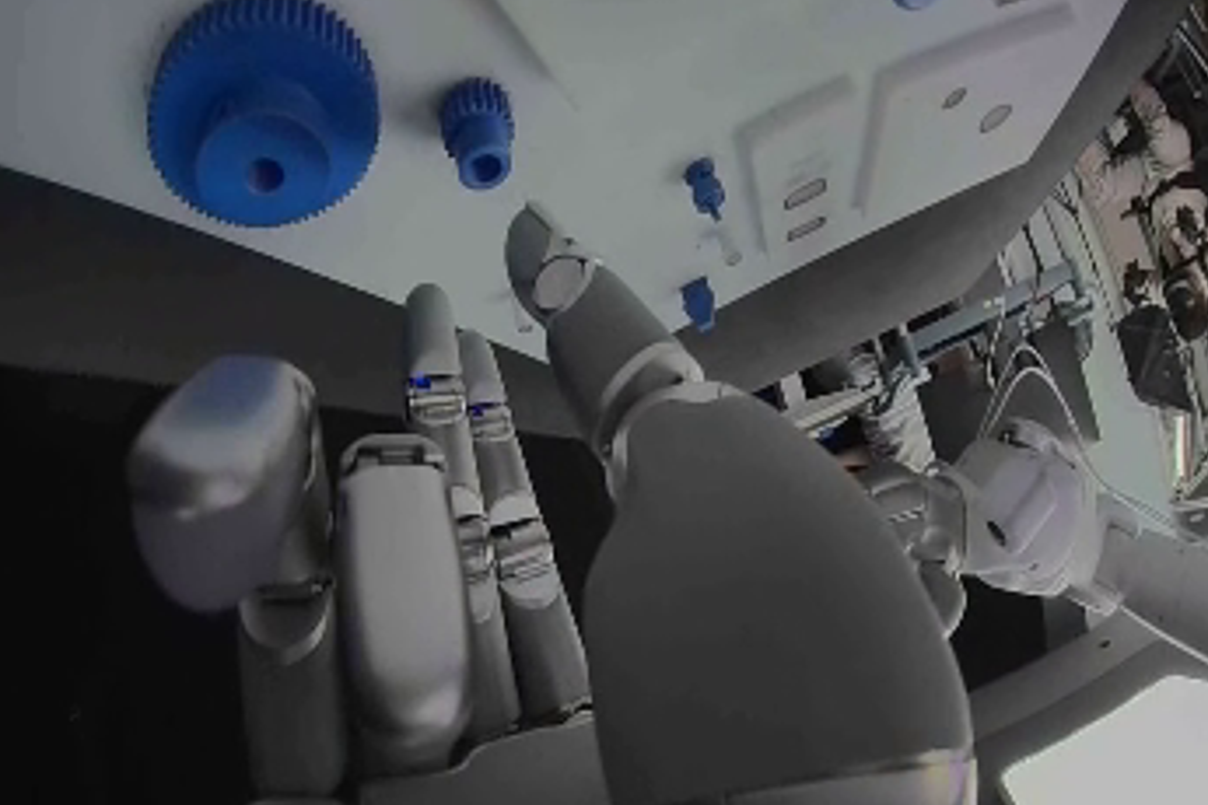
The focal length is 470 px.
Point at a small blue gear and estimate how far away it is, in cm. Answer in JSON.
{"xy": [474, 131], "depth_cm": 11.5}
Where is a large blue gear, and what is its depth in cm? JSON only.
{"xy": [260, 110], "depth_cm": 7.6}
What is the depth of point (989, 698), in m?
2.12
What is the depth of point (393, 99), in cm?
11.3
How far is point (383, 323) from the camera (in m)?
0.23
